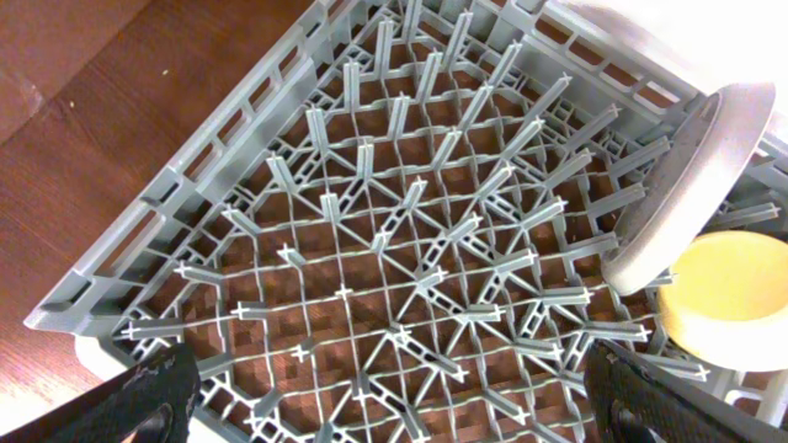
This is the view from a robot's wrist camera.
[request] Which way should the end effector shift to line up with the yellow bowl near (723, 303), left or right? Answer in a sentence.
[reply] To bring the tool in line with the yellow bowl, nudge it right.
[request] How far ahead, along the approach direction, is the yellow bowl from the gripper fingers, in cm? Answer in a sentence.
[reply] To be level with the yellow bowl, the gripper must still advance 18.5 cm.
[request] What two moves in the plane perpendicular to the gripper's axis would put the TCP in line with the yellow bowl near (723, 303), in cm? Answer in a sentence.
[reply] To center the yellow bowl near (723, 303) on the tool axis, the gripper moves 26.3 cm right and 12.5 cm down.
